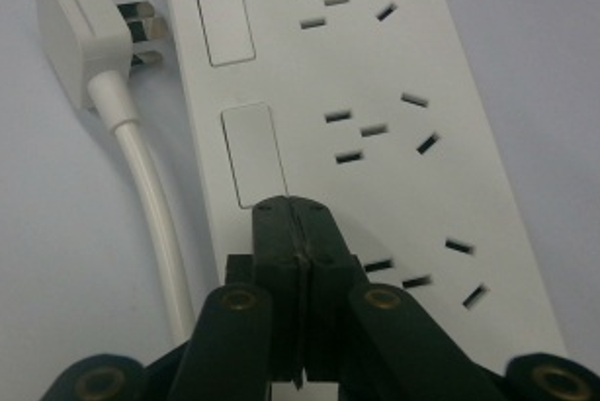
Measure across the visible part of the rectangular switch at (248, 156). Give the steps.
Actual span ~ 1.4 cm
Edges: (229, 160), (278, 150)
Apparent span = sqrt((278 - 229)**2 + (160 - 150)**2) = 50 px
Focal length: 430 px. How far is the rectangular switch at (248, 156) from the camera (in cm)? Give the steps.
Distance from the camera = focal length * actual span / apparent span = 430 * 1.4 / 50 = 12.0 cm
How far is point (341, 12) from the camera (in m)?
0.131
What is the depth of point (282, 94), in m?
0.125
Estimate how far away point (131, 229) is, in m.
0.142
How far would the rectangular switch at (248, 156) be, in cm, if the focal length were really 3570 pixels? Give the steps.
Distance from the camera = focal length * actual span / apparent span = 3570 * 1.4 / 50 = 100.0 cm
